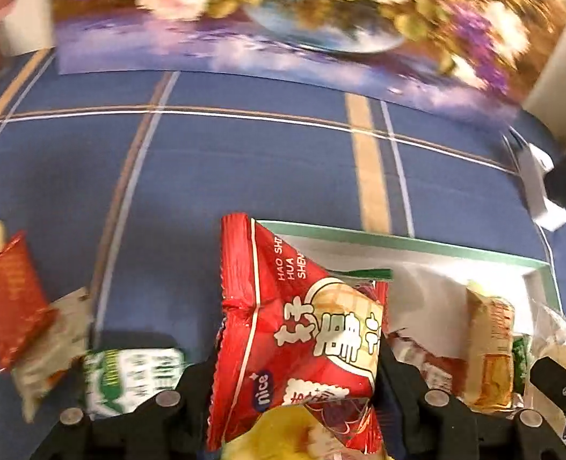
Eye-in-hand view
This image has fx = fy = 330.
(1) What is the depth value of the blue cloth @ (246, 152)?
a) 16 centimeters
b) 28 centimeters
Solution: b
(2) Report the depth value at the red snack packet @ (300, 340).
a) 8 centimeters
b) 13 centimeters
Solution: a
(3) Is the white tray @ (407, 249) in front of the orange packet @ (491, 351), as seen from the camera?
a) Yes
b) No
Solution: b
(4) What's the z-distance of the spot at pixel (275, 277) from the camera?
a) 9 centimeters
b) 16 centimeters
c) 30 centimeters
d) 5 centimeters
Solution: a
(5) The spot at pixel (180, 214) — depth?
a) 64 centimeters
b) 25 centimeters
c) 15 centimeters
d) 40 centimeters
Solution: b
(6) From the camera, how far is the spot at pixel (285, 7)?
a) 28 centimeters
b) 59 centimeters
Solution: a
